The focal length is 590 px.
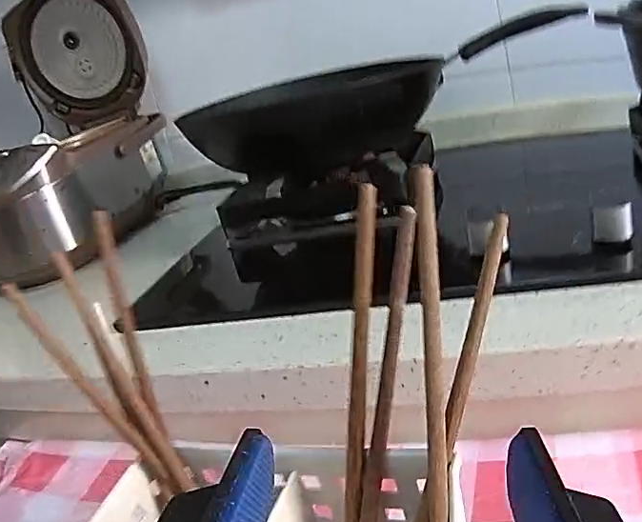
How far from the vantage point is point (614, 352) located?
0.327 metres

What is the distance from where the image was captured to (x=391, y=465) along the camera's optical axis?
21.8 centimetres

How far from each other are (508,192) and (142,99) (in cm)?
71.0

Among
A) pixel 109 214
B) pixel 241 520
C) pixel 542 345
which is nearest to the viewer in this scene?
pixel 241 520

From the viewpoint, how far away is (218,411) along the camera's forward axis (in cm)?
45.6

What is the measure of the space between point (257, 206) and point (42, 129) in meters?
0.740

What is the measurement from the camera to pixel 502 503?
348 mm

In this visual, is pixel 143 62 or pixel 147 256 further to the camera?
pixel 143 62

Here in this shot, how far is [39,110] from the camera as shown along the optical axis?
3.490ft

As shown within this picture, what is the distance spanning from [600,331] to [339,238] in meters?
0.305

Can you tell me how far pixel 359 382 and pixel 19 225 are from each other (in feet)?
2.185

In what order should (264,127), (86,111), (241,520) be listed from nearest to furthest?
(241,520)
(264,127)
(86,111)

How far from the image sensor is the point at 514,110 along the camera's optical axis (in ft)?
2.755

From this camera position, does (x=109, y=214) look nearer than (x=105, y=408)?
No

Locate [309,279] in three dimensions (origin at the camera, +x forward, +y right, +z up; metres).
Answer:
(0.522, -0.011, -0.016)

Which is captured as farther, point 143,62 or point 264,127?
point 143,62

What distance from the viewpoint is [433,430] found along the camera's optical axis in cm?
19.3

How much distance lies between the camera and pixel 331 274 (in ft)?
1.703

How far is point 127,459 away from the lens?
0.501 meters

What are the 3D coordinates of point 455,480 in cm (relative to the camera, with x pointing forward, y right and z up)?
(19.5, 4.7, -7.8)

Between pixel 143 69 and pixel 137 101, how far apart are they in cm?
6.1

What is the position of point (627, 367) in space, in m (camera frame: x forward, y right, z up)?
(0.328, 0.190, -0.065)

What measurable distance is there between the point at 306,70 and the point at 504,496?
74.5 centimetres
